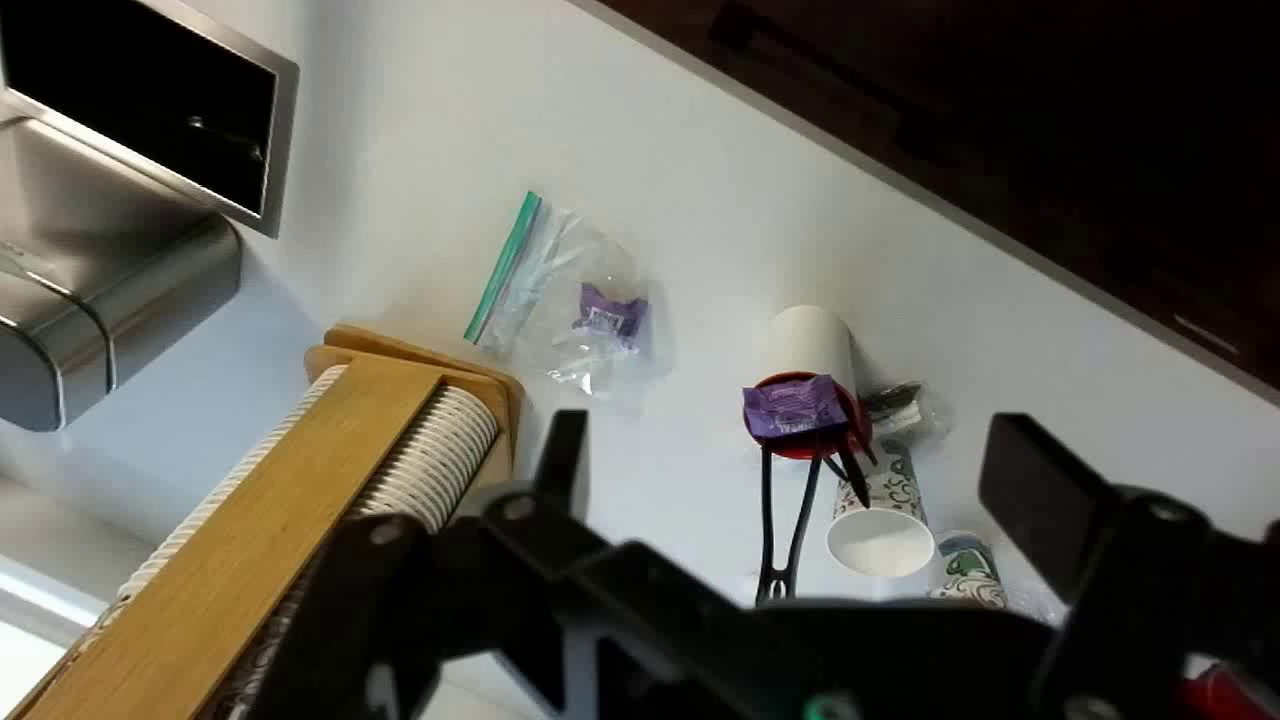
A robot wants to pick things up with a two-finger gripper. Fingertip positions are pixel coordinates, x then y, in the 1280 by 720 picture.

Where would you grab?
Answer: [[570, 301], [646, 339]]

